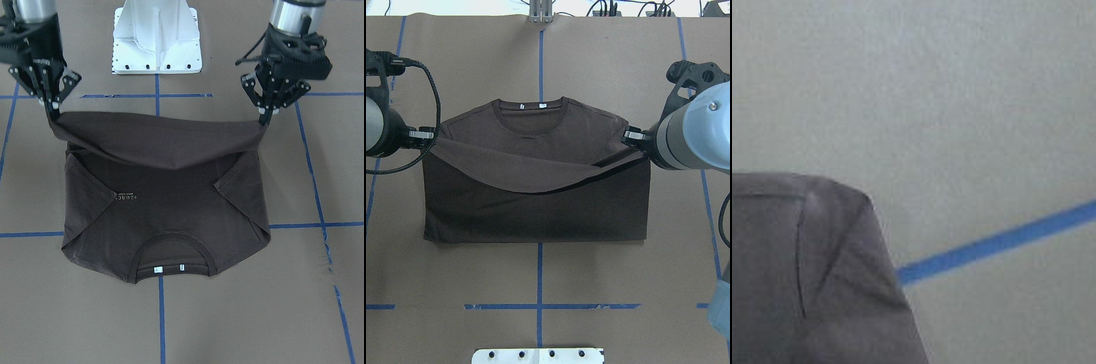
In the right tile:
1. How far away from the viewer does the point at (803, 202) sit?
Approximately 43.4cm
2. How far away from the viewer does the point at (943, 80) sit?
Approximately 46.2cm
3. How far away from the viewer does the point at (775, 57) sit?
Approximately 47.1cm
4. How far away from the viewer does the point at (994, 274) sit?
Approximately 41.7cm
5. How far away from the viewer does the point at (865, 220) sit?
Approximately 42.9cm
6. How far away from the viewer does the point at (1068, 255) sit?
Approximately 42.0cm
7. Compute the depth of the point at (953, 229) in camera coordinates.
Approximately 42.7cm
